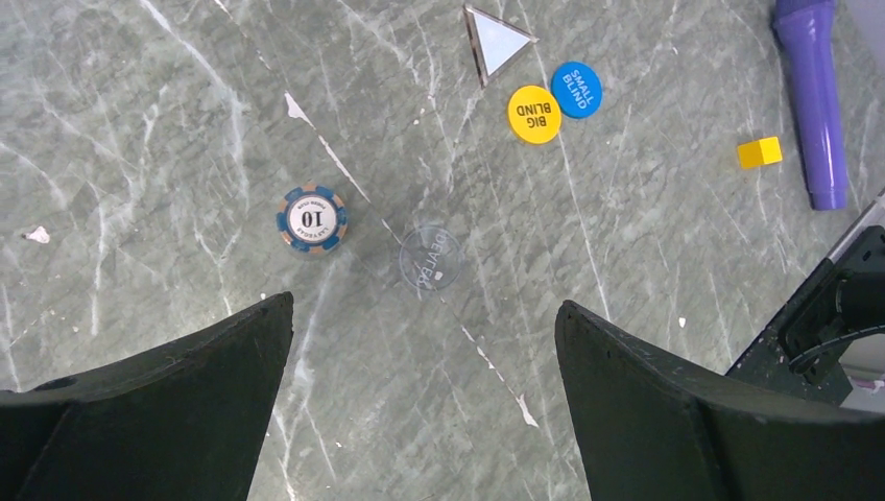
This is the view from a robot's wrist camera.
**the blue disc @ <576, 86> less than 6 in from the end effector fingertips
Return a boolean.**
False

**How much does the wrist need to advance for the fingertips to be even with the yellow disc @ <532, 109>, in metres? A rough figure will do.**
0.26 m ahead.

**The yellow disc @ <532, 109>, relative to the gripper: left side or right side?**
Right, no doubt.

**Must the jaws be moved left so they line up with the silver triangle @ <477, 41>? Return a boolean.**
False

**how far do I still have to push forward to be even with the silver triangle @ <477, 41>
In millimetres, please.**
About 287 mm, forward only.

